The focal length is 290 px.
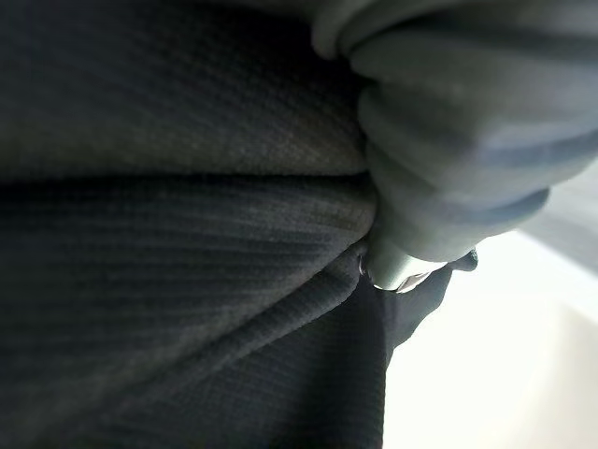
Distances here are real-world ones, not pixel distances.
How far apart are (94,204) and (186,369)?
3.5cm

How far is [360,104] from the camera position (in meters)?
0.065

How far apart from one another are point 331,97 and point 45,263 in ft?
0.191

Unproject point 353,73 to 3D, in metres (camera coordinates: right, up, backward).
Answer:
(0.011, 0.038, -0.067)

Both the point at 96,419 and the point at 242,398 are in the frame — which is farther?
the point at 242,398

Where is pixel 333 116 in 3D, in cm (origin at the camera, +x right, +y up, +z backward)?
(0.6, 2.7, -6.3)

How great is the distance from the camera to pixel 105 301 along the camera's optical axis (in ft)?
0.150

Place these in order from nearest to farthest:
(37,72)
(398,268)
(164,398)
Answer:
1. (37,72)
2. (164,398)
3. (398,268)

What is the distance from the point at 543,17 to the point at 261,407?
88mm

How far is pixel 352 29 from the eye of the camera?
52 millimetres

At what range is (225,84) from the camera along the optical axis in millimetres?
50

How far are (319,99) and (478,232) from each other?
0.047 m

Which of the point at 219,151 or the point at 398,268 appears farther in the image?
the point at 398,268

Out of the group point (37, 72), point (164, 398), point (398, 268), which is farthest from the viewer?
point (398, 268)

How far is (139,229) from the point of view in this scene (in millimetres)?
49

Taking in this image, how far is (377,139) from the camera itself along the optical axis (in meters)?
0.063

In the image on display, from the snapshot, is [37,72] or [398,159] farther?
[398,159]

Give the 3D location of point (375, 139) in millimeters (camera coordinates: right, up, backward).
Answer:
(15, 22, -64)

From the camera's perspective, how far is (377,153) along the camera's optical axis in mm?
68

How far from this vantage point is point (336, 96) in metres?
0.063

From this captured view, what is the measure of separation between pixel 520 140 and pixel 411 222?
0.089 ft

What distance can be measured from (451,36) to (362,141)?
1.09 inches

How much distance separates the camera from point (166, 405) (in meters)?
0.061
